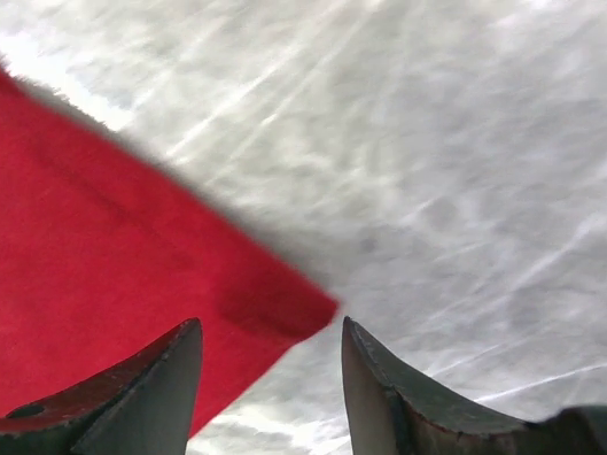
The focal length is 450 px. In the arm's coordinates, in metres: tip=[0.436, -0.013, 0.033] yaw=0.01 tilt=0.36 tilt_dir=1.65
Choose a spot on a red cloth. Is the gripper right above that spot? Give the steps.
Red cloth: at (59, 253)
Spot straight below the gripper: (272, 300)
Offset right in the image ≈ -0.075 m
Offset up in the image ≈ 0.018 m
Image right, in the arm's axes = (cos(yaw), sin(yaw)) = (cos(0.01), sin(0.01)) = (1.000, 0.010)
Image up, in the arm's axes = (-sin(yaw), cos(yaw)) = (-0.010, 1.000)
Move = offset right × image right + offset up × image up = -0.075 × (1.000, 0.010) + 0.018 × (-0.010, 1.000) = (-0.075, 0.017) m
Target = tip + move = (0.436, -0.013) + (-0.075, 0.017) = (0.361, 0.004) m
Distance to move = √((-0.075)² + 0.017²) = 0.077 m
Lined up (within 0.02 m)? 0.077 ≥ 0.02, so no
